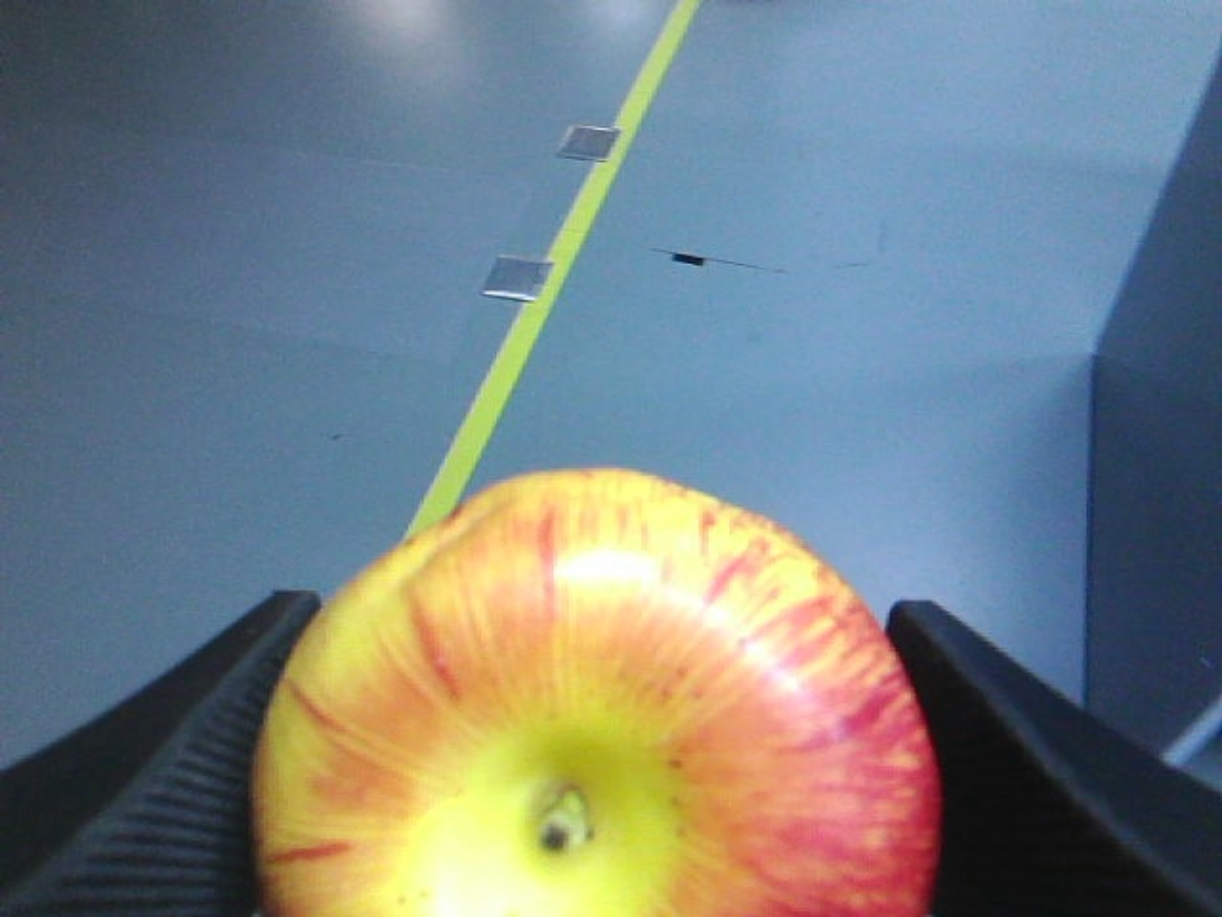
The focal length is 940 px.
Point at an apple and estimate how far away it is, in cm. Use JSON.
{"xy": [600, 698], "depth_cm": 9.3}
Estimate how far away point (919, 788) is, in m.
0.098
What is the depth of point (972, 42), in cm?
215.2
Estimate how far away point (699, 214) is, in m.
1.901
